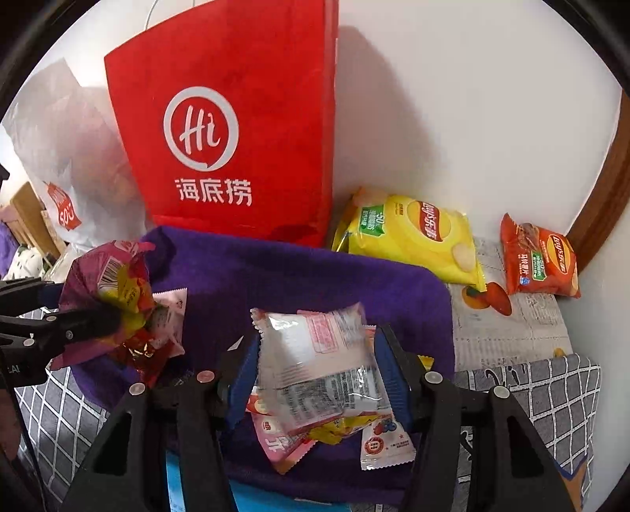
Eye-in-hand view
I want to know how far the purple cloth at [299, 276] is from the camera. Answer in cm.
approx. 24.7 centimetres
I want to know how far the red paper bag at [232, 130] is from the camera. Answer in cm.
approx. 16.4 centimetres
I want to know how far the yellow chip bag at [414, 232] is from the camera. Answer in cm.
approx. 25.1 centimetres
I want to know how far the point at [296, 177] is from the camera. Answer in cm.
approx. 18.9 centimetres
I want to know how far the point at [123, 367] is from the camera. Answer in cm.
approx. 16.3 centimetres
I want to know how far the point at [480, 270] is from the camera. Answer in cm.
approx. 24.7 centimetres
